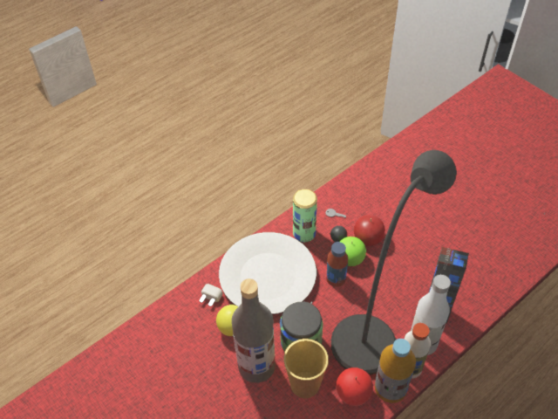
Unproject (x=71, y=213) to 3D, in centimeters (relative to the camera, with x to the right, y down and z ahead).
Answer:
(-78.6, 1.5, 259.7)

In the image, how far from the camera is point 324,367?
126.4 centimetres

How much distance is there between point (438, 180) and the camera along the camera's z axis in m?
1.209

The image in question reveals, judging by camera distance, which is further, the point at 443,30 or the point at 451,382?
the point at 443,30

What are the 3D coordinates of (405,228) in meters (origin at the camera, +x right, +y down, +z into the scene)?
(0.297, 0.044, 1.600)

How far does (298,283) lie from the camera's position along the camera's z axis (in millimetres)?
1502

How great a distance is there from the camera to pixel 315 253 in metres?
1.560

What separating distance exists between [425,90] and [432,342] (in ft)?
4.581

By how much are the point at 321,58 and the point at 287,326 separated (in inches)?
79.87

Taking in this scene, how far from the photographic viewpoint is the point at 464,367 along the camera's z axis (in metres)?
2.178

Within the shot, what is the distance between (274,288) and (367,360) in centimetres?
26.0

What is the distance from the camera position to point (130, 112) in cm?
293.8

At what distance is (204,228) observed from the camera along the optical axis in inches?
100.05

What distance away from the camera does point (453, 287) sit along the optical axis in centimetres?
133.7

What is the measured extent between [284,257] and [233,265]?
0.387 ft

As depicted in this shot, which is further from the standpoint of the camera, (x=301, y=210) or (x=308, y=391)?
(x=301, y=210)

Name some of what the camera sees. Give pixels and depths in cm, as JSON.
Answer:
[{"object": "bottle", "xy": [336, 264], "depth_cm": 143.8}, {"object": "ball", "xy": [338, 233], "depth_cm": 154.9}]
